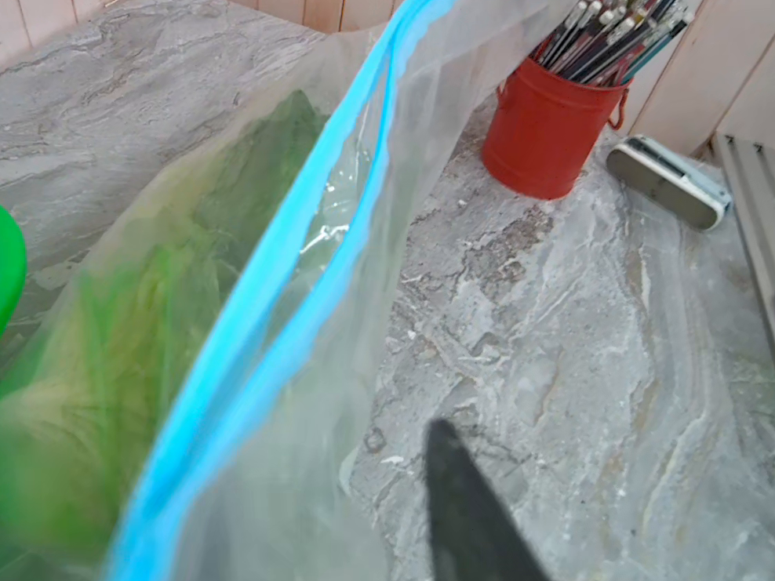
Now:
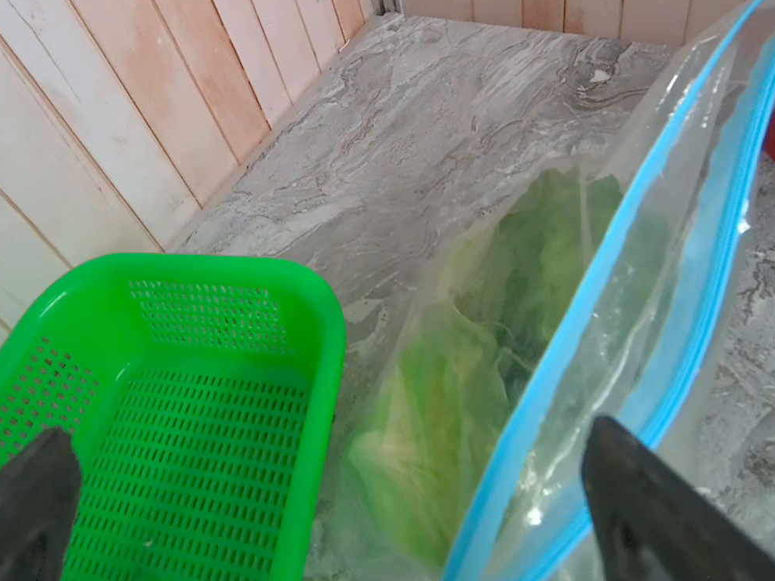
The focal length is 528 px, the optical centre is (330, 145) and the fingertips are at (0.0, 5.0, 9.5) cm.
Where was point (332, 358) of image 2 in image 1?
out of view
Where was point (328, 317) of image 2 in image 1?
[0, 258]
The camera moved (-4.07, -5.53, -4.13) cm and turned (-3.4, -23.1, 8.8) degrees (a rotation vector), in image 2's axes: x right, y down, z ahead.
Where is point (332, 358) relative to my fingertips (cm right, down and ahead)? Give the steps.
Same point in image 1: out of view, so can't triangulate
Depth by eye ≈ 32.5 cm
Right of the camera ≈ 0.1 cm
Down from the camera ≈ 12.3 cm
Offset = (right, down, depth) − fingertips = (0.1, 12.3, 32.5) − (0.0, 5.0, 9.5) = (0.1, 7.3, 23.0) cm
Between the fingers? no
